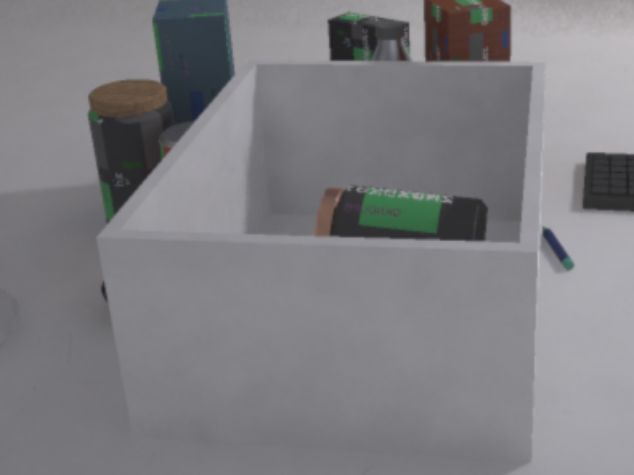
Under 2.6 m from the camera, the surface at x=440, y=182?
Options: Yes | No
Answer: Yes
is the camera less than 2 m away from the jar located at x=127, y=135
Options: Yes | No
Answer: Yes
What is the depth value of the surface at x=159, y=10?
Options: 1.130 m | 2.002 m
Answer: 1.130 m
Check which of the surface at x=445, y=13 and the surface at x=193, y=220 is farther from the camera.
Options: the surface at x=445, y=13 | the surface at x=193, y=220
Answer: the surface at x=445, y=13
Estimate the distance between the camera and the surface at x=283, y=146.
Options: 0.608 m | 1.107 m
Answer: 1.107 m
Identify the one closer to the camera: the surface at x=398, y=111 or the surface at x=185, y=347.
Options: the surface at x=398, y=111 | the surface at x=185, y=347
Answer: the surface at x=185, y=347
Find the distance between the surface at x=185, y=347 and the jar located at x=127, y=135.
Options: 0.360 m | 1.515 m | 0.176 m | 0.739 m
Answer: 0.360 m
